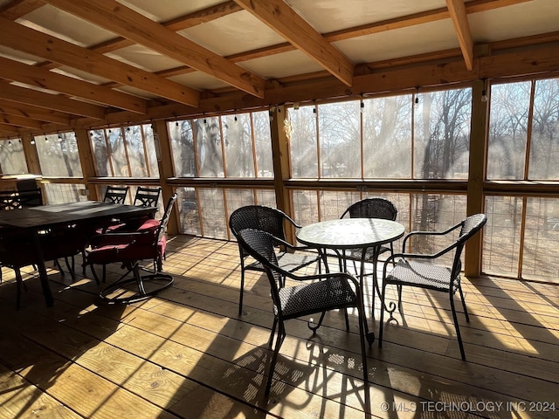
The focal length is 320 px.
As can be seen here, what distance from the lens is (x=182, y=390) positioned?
1.88m

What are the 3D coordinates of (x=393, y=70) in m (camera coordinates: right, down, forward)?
(1.14, -1.40, 3.23)

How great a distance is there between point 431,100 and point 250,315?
265 cm

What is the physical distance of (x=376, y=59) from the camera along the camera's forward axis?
10.6ft

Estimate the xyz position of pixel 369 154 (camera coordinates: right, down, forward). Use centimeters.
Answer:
(101, -62, 360)

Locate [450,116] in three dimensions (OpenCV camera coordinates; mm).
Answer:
(1640, -893, 3090)

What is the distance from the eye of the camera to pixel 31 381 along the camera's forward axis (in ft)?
6.71

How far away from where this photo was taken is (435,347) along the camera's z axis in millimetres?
2113

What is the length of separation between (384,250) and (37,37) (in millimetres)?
3513

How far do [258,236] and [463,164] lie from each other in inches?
88.1

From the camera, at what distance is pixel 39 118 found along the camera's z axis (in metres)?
5.69

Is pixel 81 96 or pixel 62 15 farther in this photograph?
pixel 81 96

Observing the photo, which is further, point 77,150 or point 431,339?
point 77,150

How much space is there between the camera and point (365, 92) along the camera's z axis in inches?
131

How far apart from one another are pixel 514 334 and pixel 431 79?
7.26 ft

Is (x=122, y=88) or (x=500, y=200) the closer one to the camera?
(x=500, y=200)

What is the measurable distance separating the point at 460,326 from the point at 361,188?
174cm

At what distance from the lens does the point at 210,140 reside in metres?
4.74

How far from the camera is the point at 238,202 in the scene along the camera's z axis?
477cm

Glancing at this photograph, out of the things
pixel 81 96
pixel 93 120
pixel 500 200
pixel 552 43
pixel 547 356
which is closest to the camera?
pixel 547 356

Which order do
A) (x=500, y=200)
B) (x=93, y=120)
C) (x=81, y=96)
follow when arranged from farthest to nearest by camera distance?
(x=93, y=120) → (x=81, y=96) → (x=500, y=200)

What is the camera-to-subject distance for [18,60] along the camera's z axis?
3557mm

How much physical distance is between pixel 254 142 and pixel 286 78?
945mm
